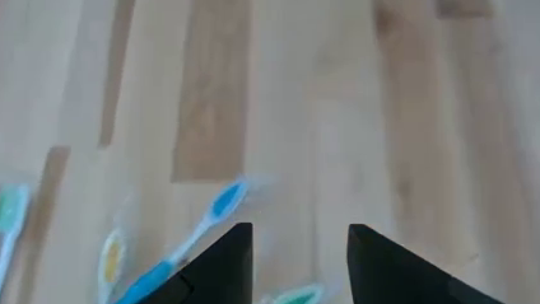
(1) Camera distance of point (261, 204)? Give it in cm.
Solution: Approximately 24.7cm.
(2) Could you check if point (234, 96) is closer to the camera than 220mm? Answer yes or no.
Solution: No.
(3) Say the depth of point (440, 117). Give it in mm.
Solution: Approximately 261mm.
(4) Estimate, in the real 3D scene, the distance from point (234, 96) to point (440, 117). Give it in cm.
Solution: Approximately 13.2cm.
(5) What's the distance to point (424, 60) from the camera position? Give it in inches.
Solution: Approximately 10.9in.
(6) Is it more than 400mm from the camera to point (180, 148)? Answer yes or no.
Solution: No.
